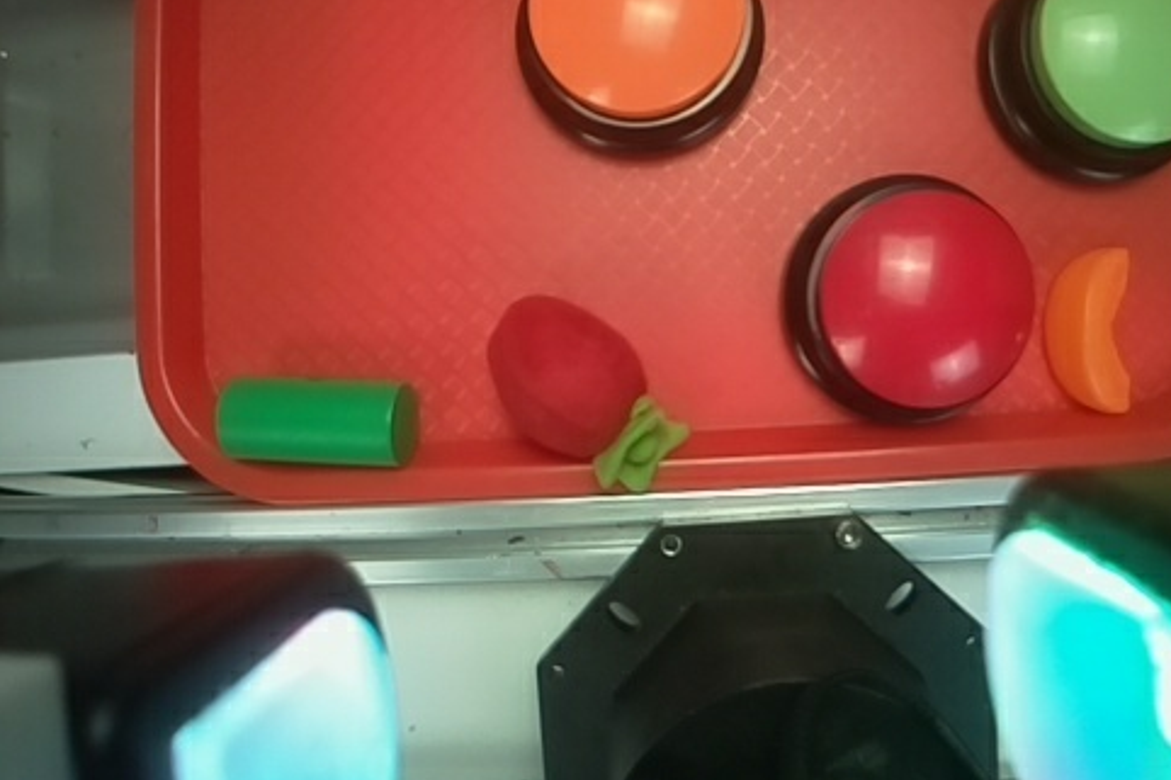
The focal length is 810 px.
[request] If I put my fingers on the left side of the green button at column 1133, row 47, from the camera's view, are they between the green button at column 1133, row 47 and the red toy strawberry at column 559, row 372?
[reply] yes
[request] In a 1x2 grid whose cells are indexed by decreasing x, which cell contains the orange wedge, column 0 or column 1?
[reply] column 0
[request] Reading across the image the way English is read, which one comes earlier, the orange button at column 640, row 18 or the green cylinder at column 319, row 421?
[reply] the green cylinder
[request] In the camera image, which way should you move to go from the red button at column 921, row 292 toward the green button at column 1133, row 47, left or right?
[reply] right
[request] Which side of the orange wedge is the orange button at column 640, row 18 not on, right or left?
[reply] right
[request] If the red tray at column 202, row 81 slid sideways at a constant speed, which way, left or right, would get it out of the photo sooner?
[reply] left
